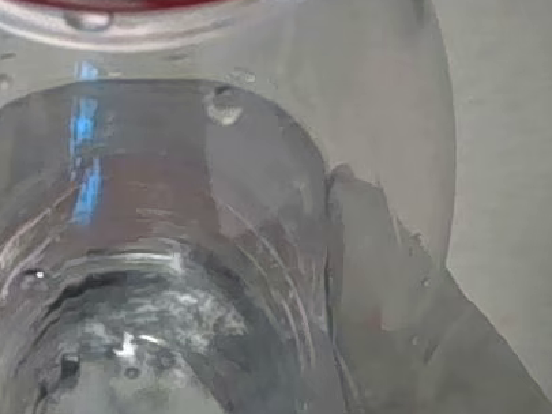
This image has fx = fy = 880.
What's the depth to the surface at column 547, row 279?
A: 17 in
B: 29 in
A
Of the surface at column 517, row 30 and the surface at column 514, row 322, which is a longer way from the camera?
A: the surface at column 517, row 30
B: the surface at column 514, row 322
A
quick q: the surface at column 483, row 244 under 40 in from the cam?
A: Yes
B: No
A
